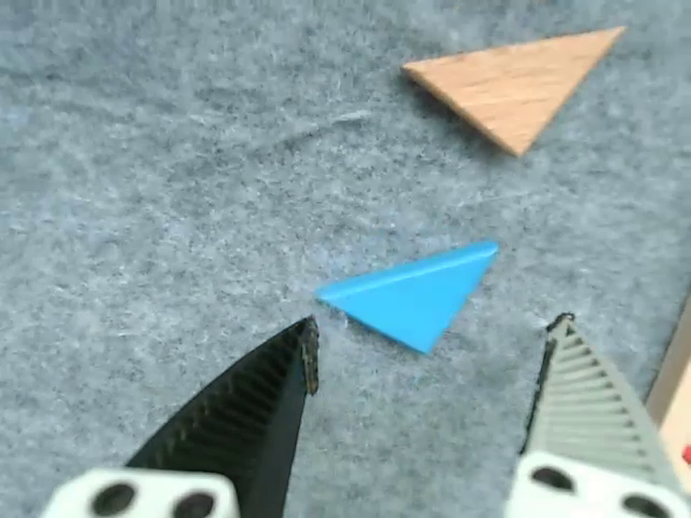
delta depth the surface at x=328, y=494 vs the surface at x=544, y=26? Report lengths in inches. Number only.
1.7
